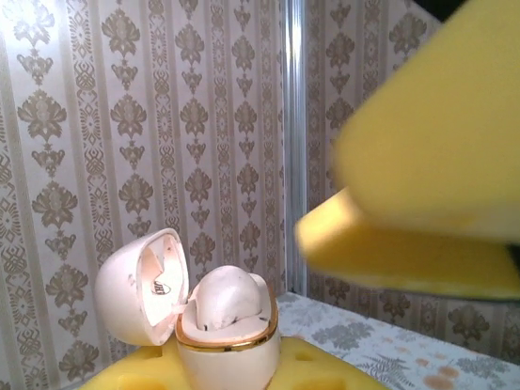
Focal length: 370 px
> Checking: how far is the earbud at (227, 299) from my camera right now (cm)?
7 centimeters
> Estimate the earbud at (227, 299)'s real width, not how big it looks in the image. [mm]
14 millimeters
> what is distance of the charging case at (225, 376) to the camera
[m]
0.07 meters
